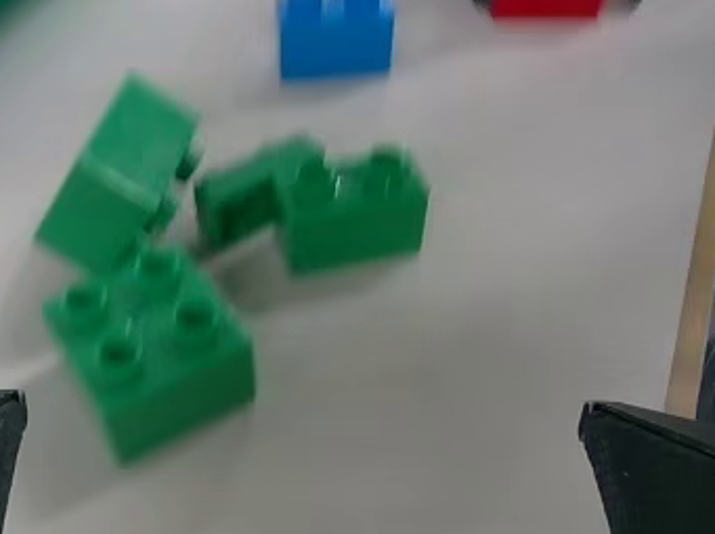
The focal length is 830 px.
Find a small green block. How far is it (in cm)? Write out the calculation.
Position in the image: (147, 336)
Edges: (118, 272), (196, 425)
Span in pixels = √((196 - 118)² + (425 - 272)²) = 172 px
Physical span ≈ 3.5 cm
Depth = focal length · physical span / span in pixels = 830 · 3.5 / 172 = 16.9 cm
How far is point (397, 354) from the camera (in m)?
0.165
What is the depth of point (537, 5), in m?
0.235
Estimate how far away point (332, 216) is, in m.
0.176
